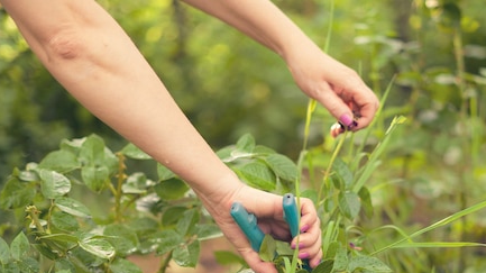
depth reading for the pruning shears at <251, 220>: 1.20 m
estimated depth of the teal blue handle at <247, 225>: 1.20 m
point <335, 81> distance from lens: 1.36 m
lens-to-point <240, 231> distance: 1.24 m
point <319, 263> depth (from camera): 1.23 m
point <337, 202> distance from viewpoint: 1.32 m
